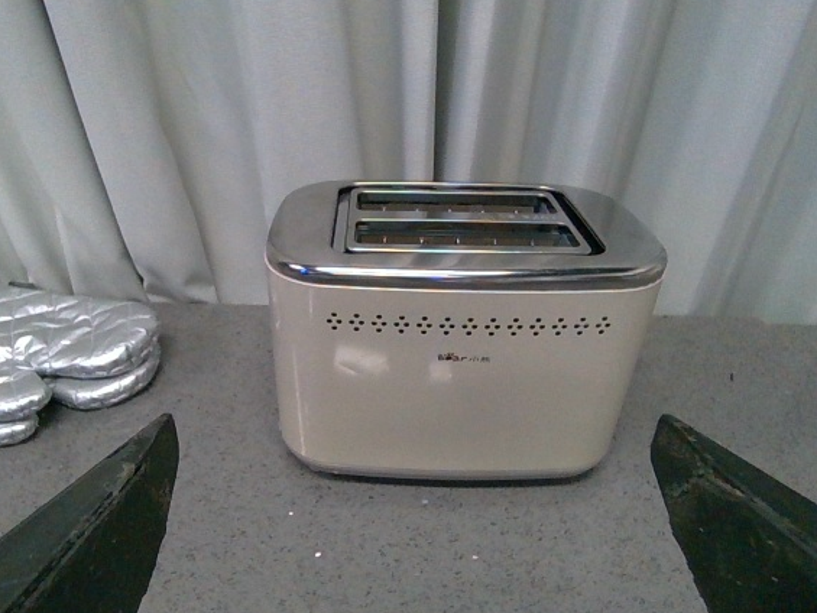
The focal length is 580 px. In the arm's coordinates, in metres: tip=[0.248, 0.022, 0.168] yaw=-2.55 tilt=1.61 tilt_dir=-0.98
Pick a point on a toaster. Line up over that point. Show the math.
Toaster: pixel (460, 323)
Going straight down, the gripper lands: below the picture
Offset right in the picture ≈ 0.051 m
Offset up in the picture ≈ 0.220 m
Picture right, in the arm's axes = (cos(yaw), sin(yaw)) = (cos(-2.55), sin(-2.55)) = (-0.830, -0.558)
Picture up, in the arm's axes = (-sin(yaw), cos(yaw)) = (0.558, -0.830)
Move = offset right · picture right + offset up · picture up = 0.051 · (-0.830, -0.558) + 0.220 · (0.558, -0.830) = (0.080, -0.211) m
Goal = tip + move = (0.248, 0.022) + (0.080, -0.211) = (0.328, -0.189) m
Distance to move = √(0.080² + (-0.211)²) = 0.226 m
Lined up already (within 0.02 m)? 0.226 ≥ 0.02, so no
